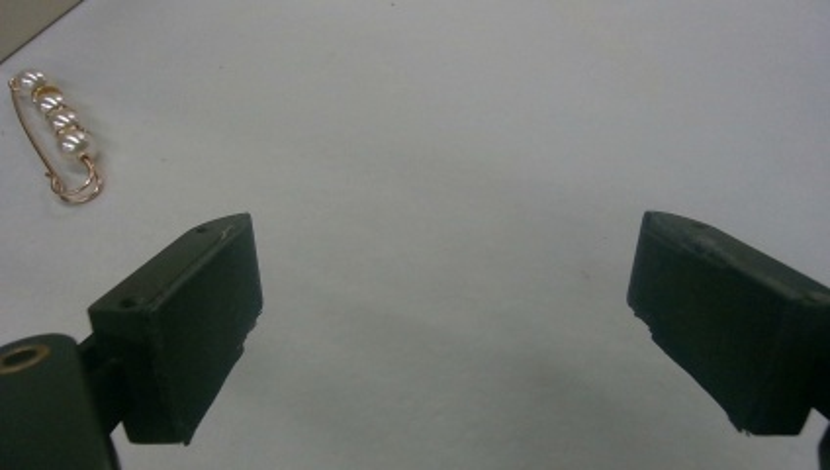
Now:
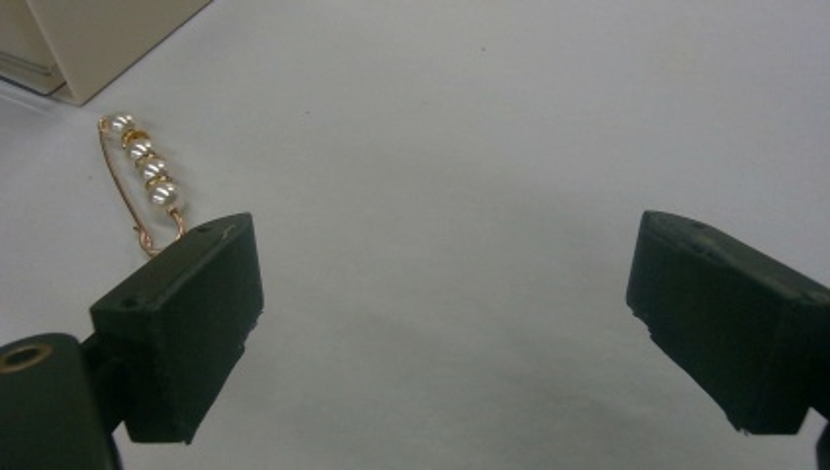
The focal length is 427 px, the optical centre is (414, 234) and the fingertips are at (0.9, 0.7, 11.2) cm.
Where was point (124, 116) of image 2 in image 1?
[34, 73]
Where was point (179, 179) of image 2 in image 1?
[91, 129]
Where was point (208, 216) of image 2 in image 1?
[123, 166]
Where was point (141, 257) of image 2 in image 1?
[54, 201]
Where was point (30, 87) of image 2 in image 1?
out of view
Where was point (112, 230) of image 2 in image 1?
[25, 178]
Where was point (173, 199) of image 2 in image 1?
[83, 146]
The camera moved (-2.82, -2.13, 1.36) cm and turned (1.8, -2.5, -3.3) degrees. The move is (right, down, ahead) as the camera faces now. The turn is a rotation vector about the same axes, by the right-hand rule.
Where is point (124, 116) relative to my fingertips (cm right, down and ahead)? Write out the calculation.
Same point in image 1: (34, 73)
Lens distortion: small
Corrected for the turn = (34, 73) rotated by (-1.8, 2.5, 3.3) degrees = (79, 74)
Parallax in x = 79 − 124 = -45 px
Pixels from centre = 79 − 414 = -335 px
Depth = (focal length × move right − pixels from centre × move ahead) ÷ parallax = (427 × (-2.82) − (-335) × 1.36) ÷ (-45) = (-1204.14 − (-455.6)) ÷ (-45) = -748.54 ÷ (-45) = 16.6 cm
Right of the camera = (x − centre x) × depth ÷ focal length = (124 − 414) × 16.6 ÷ 427 = -11.3 cm
Down from the camera = (y − centre y) × depth ÷ focal length = (116 − 234) × 16.6 ÷ 427 = -4.6 cm
From the fingertips = (right, down, depth) − fingertips = (-11.3, -4.6, 16.6) − (0.9, 0.7, 11.2) = (-12.2, -5.3, 5.4) cm
Between the fingers? no
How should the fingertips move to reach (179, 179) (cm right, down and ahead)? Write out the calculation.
Same point in image 1: (91, 129)
Lens distortion: small
Corrected for the turn = (91, 129) rotated by (-1.8, 2.5, 3.3) degrees = (128, 129)
Parallax in x = 128 − 179 = -51 px
Pixels from centre = 128 − 414 = -286 px
Depth = (focal length × move right − pixels from centre × move ahead) ÷ parallax = (427 × (-2.82) − (-286) × 1.36) ÷ (-51) = (-1204.14 − (-388.96)) ÷ (-51) = -815.18 ÷ (-51) = 16.0 cm
Right of the camera = (x − centre x) × depth ÷ focal length = (179 − 414) × 16.0 ÷ 427 = -8.8 cm
Down from the camera = (y − centre y) × depth ÷ focal length = (179 − 234) × 16.0 ÷ 427 = -2.1 cm
From the fingertips = (right, down, depth) − fingertips = (-8.8, -2.1, 16.0) − (0.9, 0.7, 11.2) = (-9.7, -2.8, 4.8) cm
Between the fingers? no
